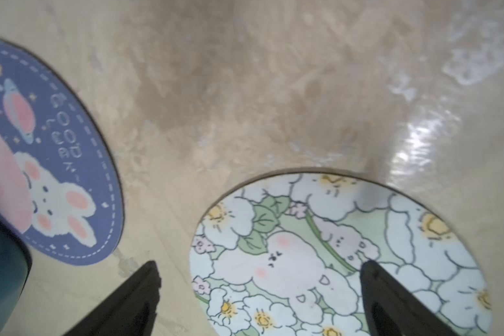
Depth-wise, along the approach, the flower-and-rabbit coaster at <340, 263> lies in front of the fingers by 2.9 centimetres.
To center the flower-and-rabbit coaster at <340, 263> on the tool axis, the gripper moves 4.8 centimetres right and 2.8 centimetres down.
